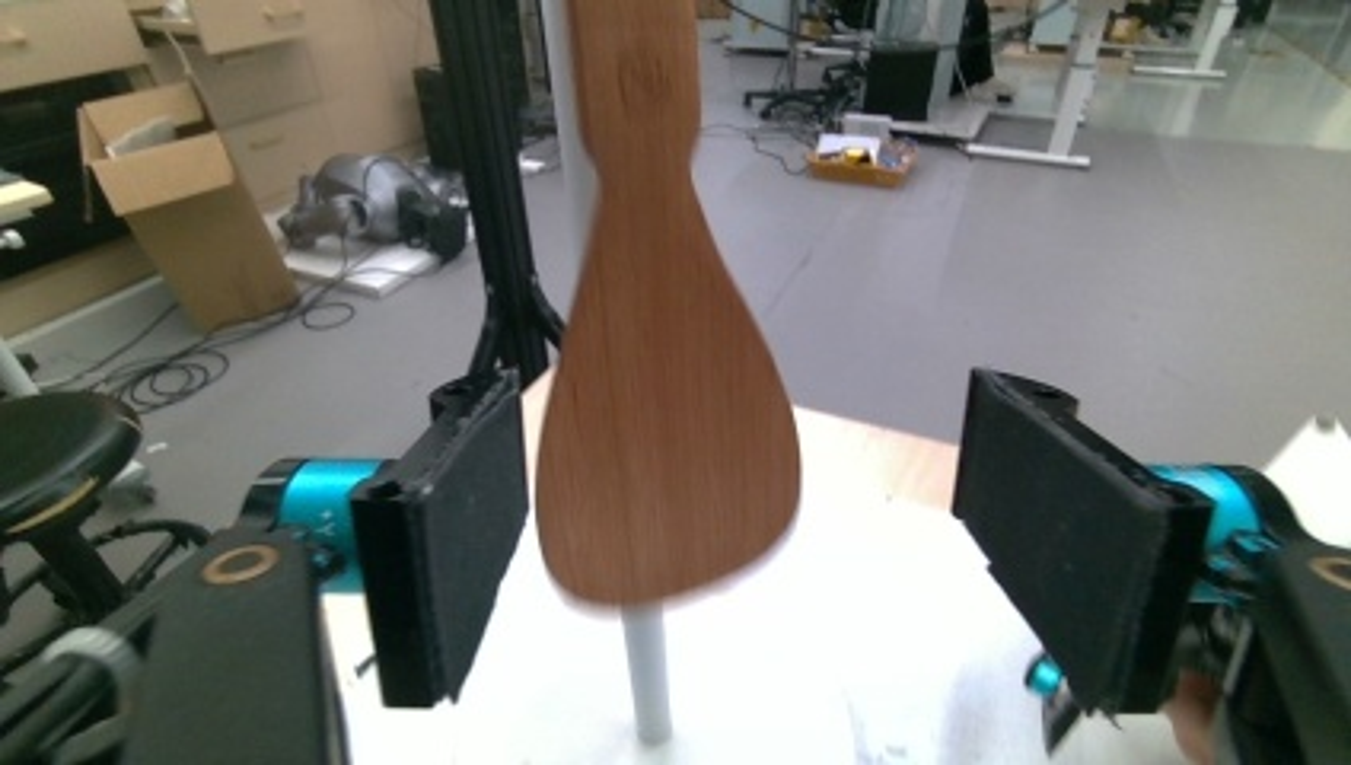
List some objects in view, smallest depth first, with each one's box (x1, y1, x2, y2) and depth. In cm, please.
wooden spatula: [535, 0, 800, 606], 16.6 cm
white metal pole: [621, 602, 672, 746], 30.4 cm
black stool: [0, 392, 140, 622], 88.3 cm
white metal pole: [0, 338, 38, 398], 139.7 cm
black tripod stand: [430, 0, 564, 386], 144.9 cm
cardboard box: [80, 83, 300, 332], 173.2 cm
wooden drawer cabinet: [220, 105, 335, 207], 248.0 cm
white metal pole: [1048, 3, 1109, 156], 272.7 cm
white desk frame: [965, 0, 1125, 169], 275.3 cm
cardboard box: [806, 134, 918, 188], 275.6 cm

